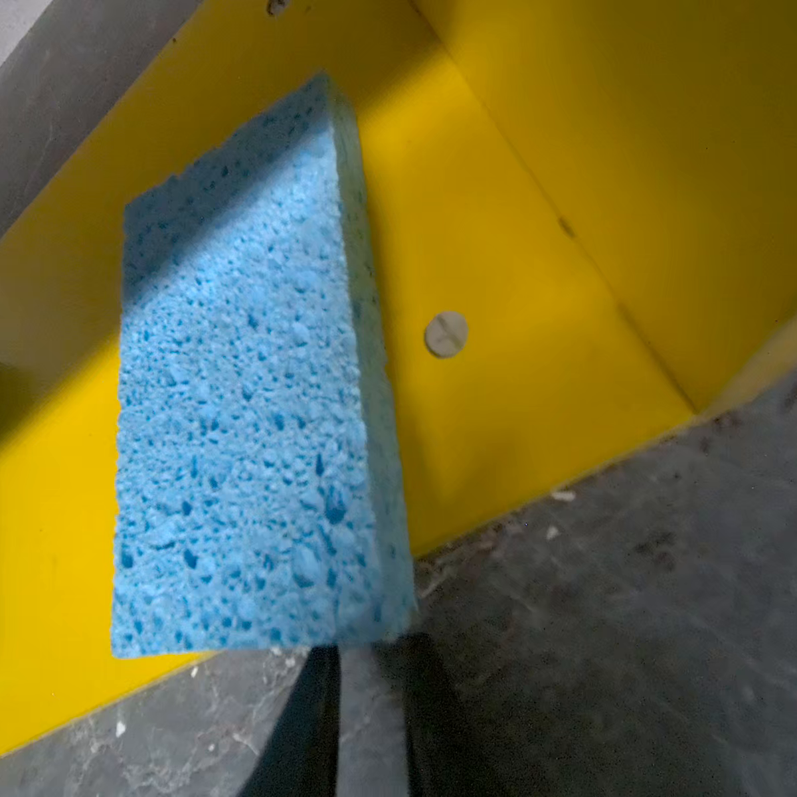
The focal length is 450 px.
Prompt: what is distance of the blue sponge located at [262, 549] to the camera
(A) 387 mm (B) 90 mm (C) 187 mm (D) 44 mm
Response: B

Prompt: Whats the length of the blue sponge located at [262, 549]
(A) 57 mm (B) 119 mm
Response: B

